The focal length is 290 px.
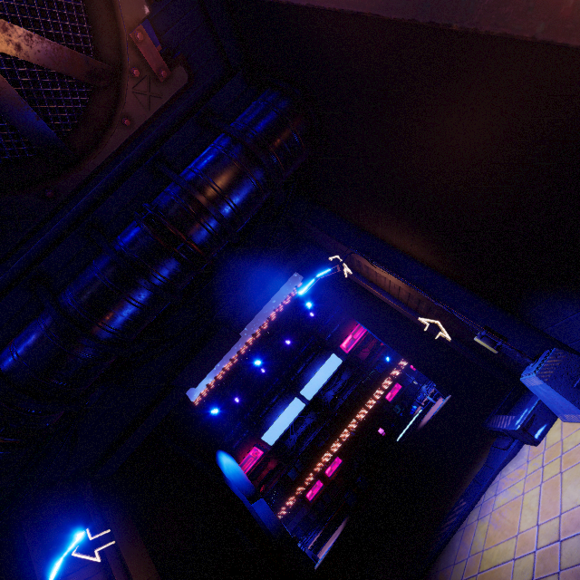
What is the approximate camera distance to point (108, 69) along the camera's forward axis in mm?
4492

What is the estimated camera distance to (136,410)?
1125cm

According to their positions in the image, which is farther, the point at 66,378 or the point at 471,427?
the point at 471,427

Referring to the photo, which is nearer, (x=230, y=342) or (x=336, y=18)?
(x=336, y=18)

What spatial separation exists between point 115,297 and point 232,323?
21.5ft

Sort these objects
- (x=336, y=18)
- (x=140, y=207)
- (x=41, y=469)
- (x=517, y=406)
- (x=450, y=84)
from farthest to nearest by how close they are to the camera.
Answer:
(x=41, y=469) > (x=517, y=406) > (x=140, y=207) > (x=336, y=18) > (x=450, y=84)

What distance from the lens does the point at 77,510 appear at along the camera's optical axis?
10320 millimetres

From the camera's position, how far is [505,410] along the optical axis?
26.5 feet

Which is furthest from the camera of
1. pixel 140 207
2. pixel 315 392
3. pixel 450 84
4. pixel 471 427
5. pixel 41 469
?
pixel 315 392

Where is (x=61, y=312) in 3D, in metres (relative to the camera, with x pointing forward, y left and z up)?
(5.54, 4.37, -0.42)

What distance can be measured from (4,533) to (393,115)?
48.3 feet

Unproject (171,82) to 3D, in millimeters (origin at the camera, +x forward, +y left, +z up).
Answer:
(4941, 2015, 3544)

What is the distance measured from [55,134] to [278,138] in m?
3.92

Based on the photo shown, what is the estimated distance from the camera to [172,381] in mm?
11195

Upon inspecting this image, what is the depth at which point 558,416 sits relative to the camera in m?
5.81

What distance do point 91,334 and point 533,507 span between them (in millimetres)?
8468

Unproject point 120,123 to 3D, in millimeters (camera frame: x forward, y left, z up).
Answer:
(4766, 2777, 2733)

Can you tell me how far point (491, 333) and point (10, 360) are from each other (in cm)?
980

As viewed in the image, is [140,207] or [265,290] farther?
[265,290]

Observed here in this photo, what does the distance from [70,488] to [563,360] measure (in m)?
15.4

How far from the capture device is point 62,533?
9.41m

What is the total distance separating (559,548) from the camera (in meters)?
3.83

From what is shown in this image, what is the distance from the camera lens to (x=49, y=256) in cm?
590
